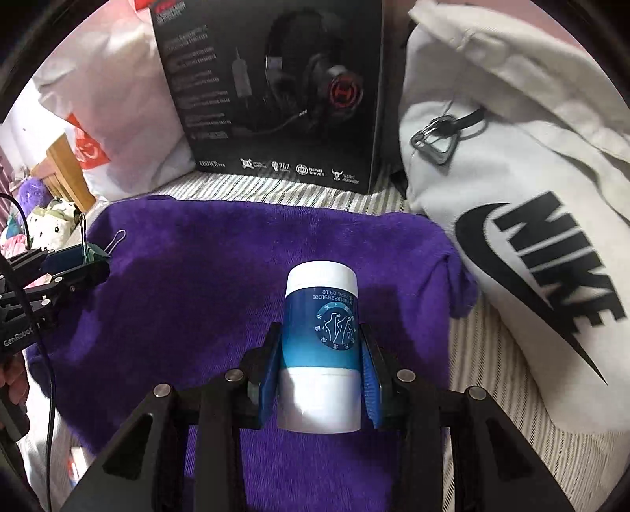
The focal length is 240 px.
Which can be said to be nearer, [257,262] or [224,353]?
[224,353]

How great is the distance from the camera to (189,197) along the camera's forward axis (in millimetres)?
239

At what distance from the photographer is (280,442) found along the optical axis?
0.351 ft

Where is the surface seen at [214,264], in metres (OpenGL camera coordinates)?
(-0.083, 0.003, -0.176)

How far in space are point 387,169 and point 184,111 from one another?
0.759 feet

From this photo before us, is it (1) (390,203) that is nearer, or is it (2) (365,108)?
(2) (365,108)

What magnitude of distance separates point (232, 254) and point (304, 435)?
0.136m

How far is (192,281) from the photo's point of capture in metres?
0.168

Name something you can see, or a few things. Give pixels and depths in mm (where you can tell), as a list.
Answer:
- purple towel (221,275): 170 mm
- grey Nike bag (531,220)
- clip (92,252)

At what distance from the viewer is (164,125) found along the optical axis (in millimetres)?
196

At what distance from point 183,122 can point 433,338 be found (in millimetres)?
300

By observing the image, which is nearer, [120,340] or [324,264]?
[324,264]

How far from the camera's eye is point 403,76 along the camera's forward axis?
0.430 feet

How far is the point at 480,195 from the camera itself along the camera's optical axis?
0.387 feet

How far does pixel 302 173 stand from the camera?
0.735 ft

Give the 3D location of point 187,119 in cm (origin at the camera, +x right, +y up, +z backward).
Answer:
(-14.3, 15.9, -19.5)

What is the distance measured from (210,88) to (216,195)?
11.6cm

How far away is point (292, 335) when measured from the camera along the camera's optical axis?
0.310 feet
